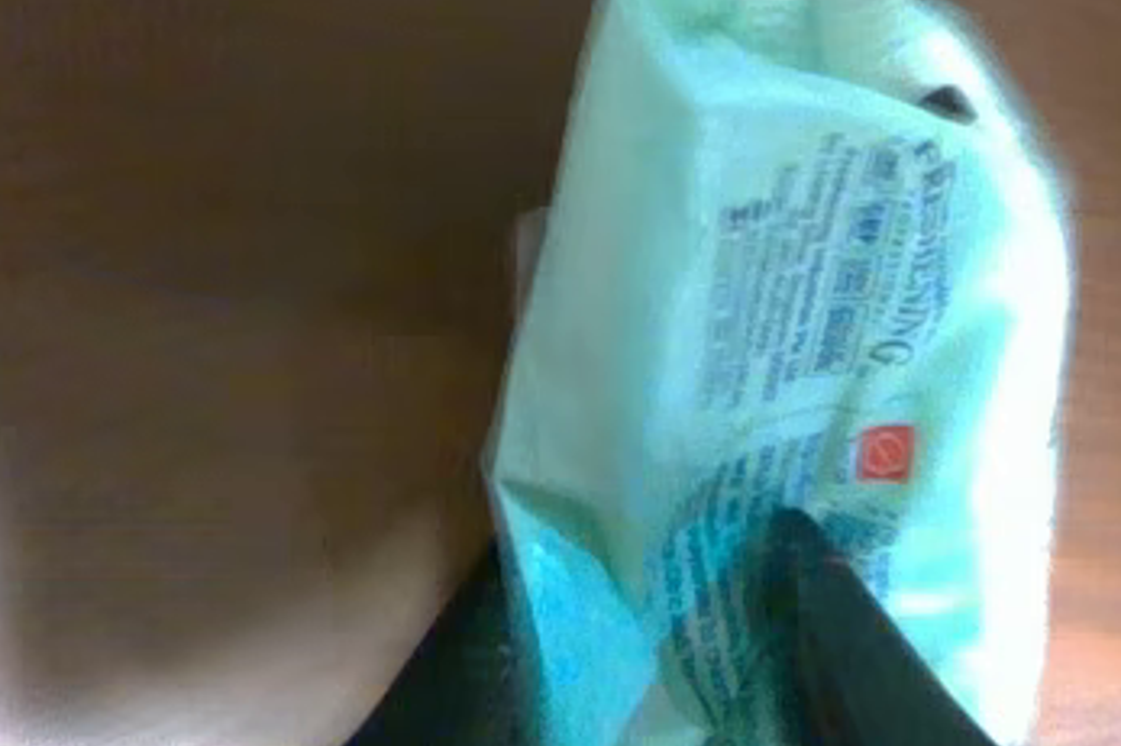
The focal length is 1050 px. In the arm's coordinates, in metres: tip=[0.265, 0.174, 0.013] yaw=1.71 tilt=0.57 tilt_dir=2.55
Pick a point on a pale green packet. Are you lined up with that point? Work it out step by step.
Pale green packet: pixel (789, 343)
Spot straight below the gripper: (631, 612)
Offset right in the picture ≈ 0.007 m
Offset up in the picture ≈ 0.025 m
Picture right, in the arm's axes = (cos(yaw), sin(yaw)) = (cos(1.71), sin(1.71)) = (-0.139, 0.990)
Picture up, in the arm's axes = (-sin(yaw), cos(yaw)) = (-0.990, -0.139)
Move = offset right × picture right + offset up × picture up = 0.007 × (-0.139, 0.990) + 0.025 × (-0.990, -0.139) = (-0.026, 0.003) m
Goal = tip + move = (0.265, 0.174) + (-0.026, 0.003) = (0.239, 0.177) m
Distance to move = √((-0.026)² + 0.003²) = 0.026 m
Lined up (within 0.02 m)? 0.026 ≥ 0.02, so no
